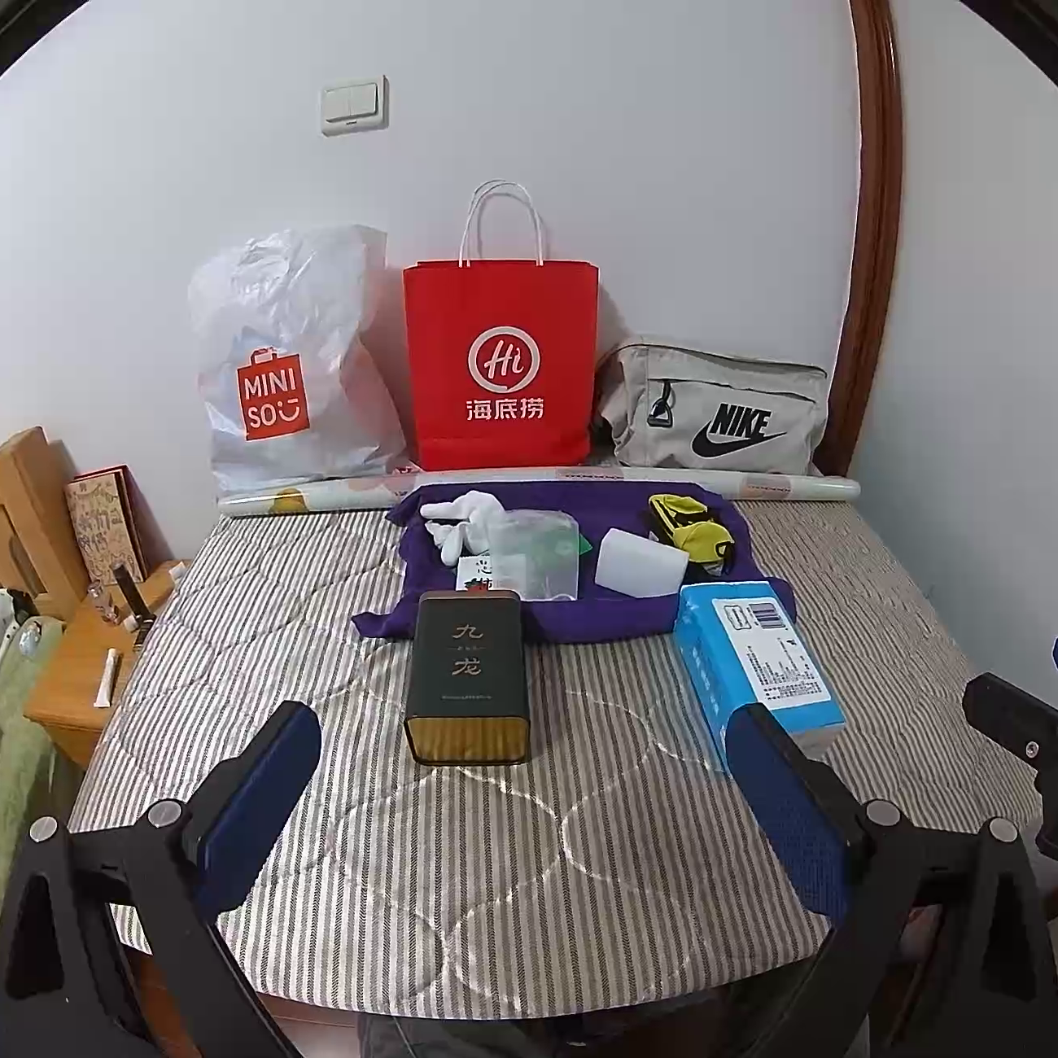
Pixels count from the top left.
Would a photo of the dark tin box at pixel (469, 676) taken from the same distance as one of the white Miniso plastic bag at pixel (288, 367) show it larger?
no
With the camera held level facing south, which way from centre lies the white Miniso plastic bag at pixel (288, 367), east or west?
east
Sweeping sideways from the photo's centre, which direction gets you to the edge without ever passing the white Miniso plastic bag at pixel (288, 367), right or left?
right
